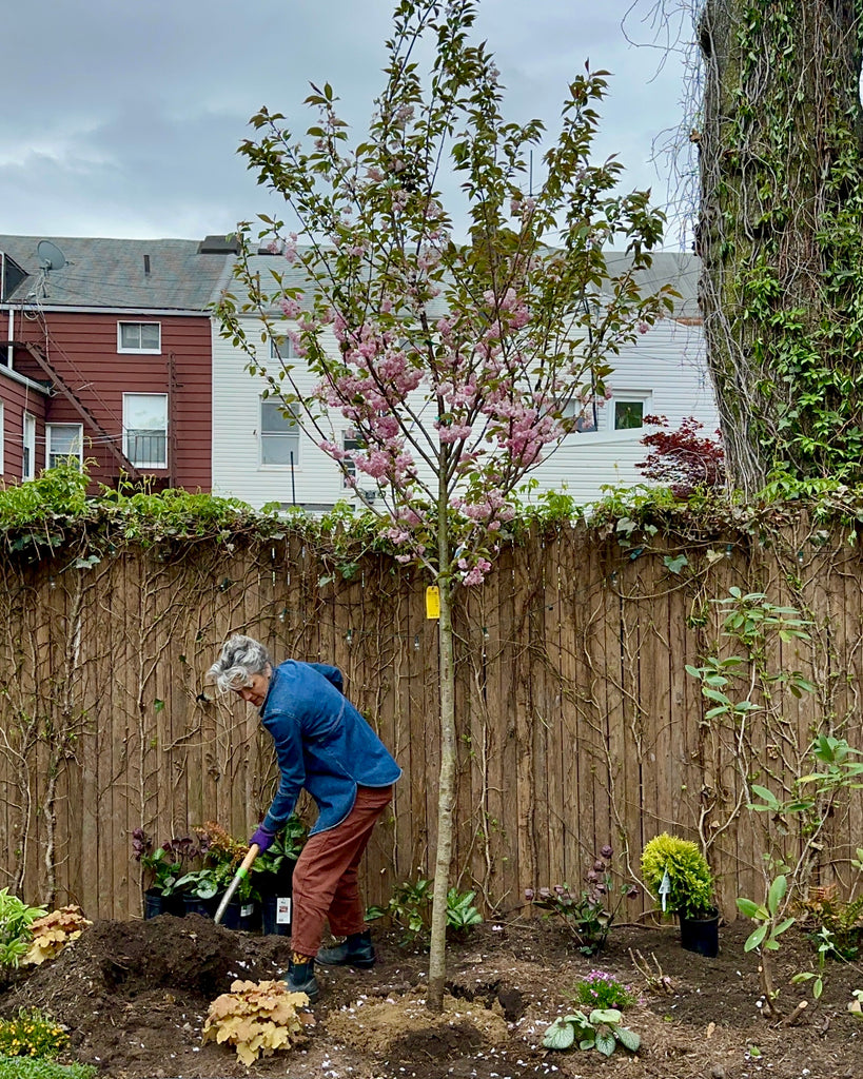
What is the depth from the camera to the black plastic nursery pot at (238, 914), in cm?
458.2
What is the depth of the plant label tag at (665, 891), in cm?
428.5
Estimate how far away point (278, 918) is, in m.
4.570
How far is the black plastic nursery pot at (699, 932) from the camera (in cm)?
436.3
